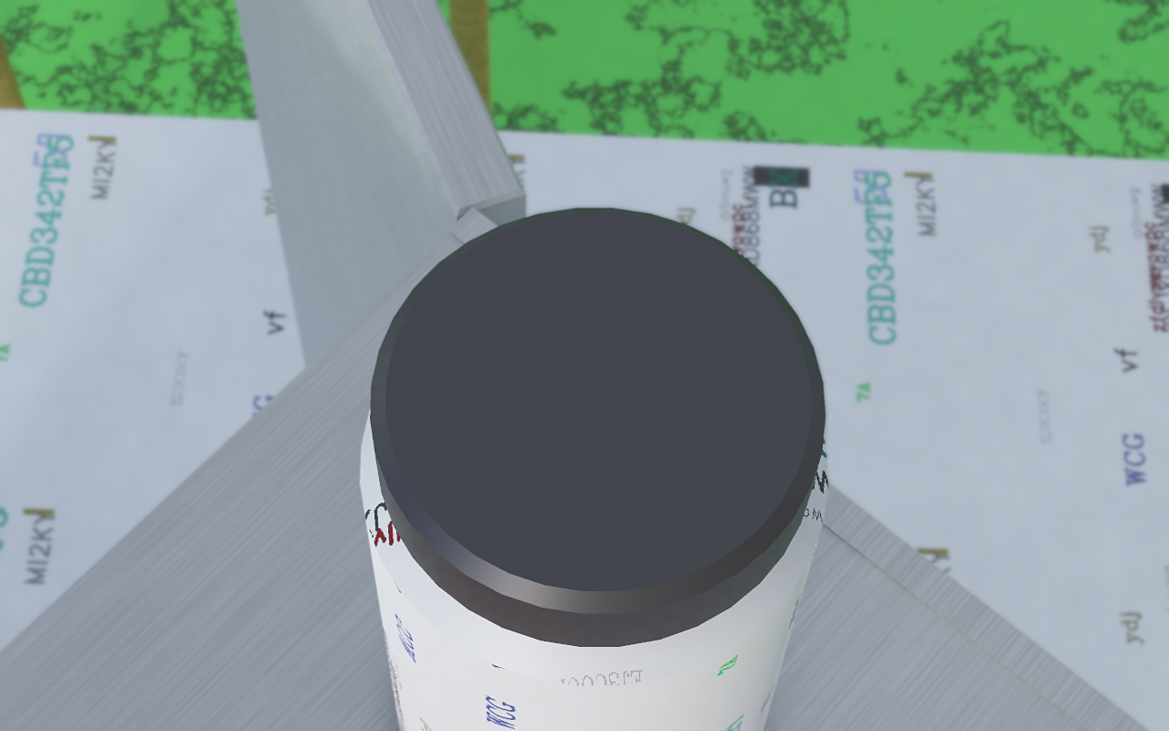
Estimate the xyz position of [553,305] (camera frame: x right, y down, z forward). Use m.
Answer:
(-0.004, -0.008, 0.277)

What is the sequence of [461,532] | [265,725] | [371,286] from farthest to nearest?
1. [371,286]
2. [265,725]
3. [461,532]

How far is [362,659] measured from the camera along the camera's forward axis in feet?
1.215

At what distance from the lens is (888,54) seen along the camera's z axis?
202.2 cm

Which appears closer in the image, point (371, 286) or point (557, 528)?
point (557, 528)

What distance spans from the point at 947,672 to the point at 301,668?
0.356ft

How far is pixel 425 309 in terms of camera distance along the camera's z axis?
276mm

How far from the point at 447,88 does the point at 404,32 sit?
0.052 ft

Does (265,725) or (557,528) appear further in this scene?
(265,725)

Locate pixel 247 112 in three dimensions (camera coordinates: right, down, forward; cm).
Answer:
(-30.2, -22.6, 197.7)

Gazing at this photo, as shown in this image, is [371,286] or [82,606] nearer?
[82,606]

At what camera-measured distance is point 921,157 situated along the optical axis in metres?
1.150

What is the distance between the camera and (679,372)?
27.3 cm

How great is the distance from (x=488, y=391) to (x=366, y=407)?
0.125 m

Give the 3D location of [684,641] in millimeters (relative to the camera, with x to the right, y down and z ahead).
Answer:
(12, 34, 275)

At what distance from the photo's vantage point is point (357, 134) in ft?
1.654

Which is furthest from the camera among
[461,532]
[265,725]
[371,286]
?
[371,286]

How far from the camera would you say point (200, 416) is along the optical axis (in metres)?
1.070

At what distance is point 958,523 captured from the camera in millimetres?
1052

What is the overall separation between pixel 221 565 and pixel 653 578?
13.8 cm

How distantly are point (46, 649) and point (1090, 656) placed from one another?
73.4 cm

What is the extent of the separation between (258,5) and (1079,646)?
57.3 centimetres

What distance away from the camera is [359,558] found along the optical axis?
37.9 cm
